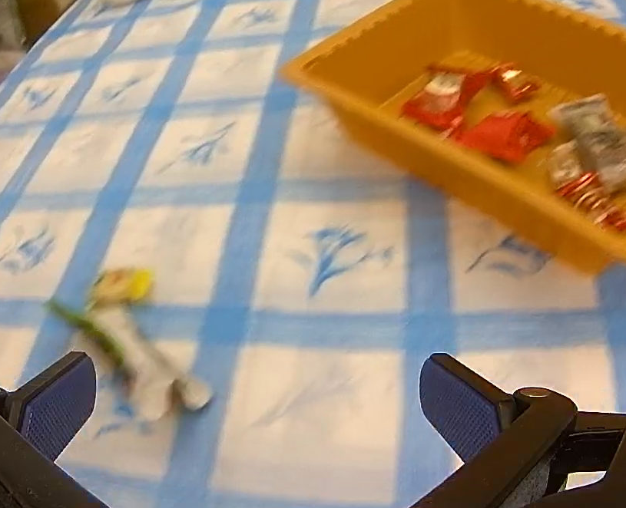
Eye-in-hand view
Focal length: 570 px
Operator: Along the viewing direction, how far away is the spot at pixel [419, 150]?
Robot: 35 centimeters
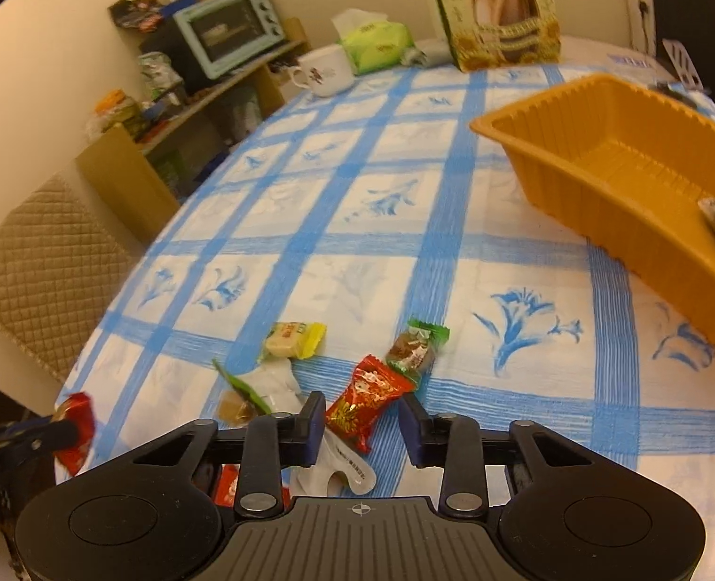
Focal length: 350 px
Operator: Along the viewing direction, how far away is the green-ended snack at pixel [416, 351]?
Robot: 18 centimeters
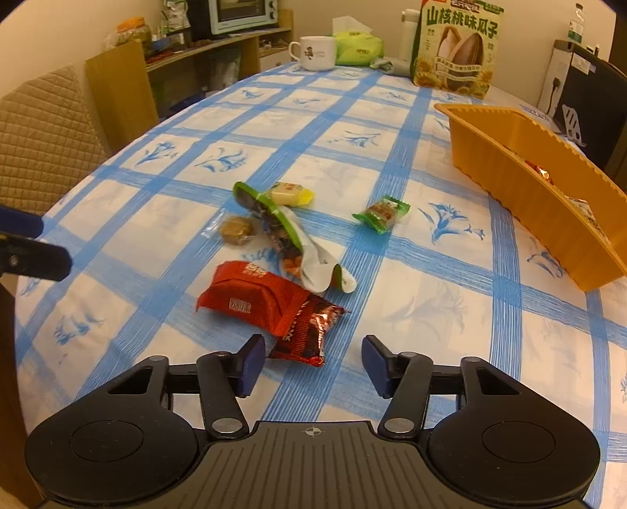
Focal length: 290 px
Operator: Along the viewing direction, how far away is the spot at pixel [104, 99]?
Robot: 74 centimeters
